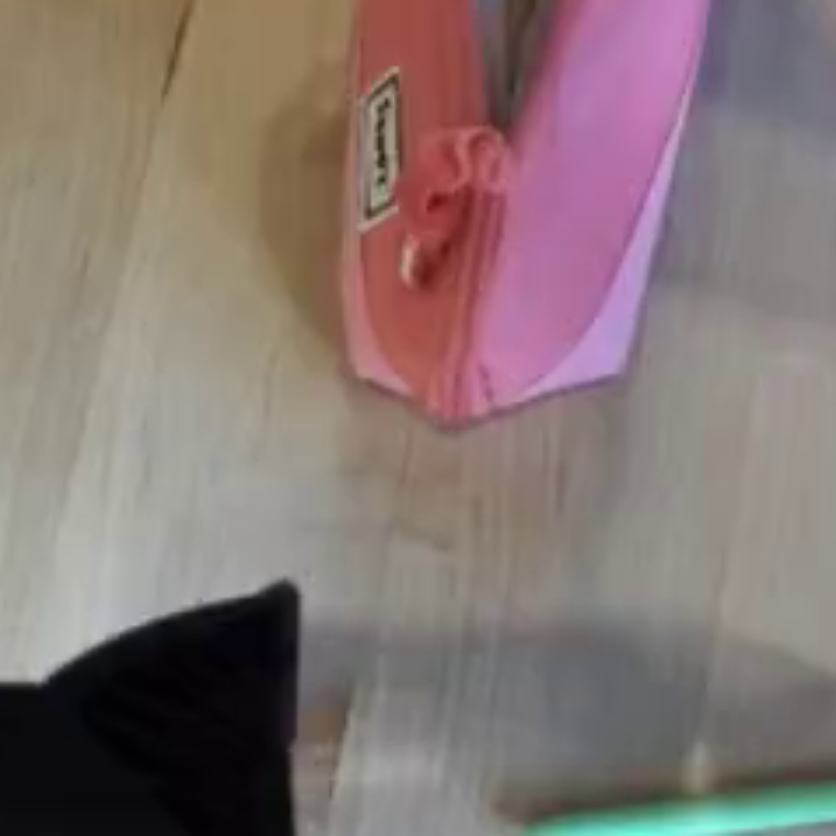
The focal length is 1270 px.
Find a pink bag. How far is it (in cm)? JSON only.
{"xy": [505, 190], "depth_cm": 28.6}
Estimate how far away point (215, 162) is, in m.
0.38
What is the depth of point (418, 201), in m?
0.30
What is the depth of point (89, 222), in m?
0.38
